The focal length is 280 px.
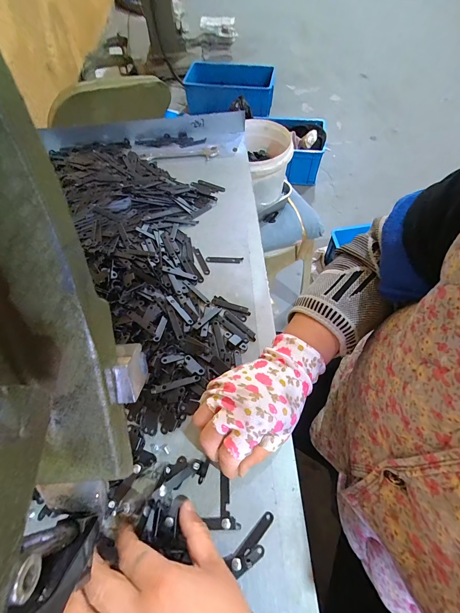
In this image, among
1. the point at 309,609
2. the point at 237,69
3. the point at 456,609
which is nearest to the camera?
the point at 456,609

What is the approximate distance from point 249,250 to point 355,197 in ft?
4.734

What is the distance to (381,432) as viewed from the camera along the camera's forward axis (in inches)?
10.00

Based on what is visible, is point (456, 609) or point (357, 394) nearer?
point (456, 609)

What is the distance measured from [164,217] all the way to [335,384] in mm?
372

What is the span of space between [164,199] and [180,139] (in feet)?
0.593

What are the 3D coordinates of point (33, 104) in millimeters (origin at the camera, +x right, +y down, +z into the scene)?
(-1277, -1313, 1833)

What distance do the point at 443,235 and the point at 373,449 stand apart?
0.205 metres

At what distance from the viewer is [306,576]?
0.805ft

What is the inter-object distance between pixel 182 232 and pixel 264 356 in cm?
24.5

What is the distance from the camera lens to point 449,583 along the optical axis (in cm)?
19.7

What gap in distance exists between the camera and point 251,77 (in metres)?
1.861

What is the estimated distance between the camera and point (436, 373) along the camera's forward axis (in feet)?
0.673

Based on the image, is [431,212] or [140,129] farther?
[140,129]

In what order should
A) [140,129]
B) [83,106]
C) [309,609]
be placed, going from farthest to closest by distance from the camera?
[83,106] > [140,129] > [309,609]

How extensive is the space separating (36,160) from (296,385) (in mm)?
255

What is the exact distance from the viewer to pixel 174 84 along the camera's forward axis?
7.547 feet

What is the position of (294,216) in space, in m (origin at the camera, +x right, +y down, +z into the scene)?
(0.185, -0.258, 0.806)

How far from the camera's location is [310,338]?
0.314 meters

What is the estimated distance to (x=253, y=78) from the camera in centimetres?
186.0

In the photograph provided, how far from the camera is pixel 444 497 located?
192 millimetres

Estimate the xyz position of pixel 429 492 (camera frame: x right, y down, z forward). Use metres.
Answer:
(0.144, 0.134, 0.203)

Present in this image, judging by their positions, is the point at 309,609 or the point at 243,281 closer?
the point at 309,609
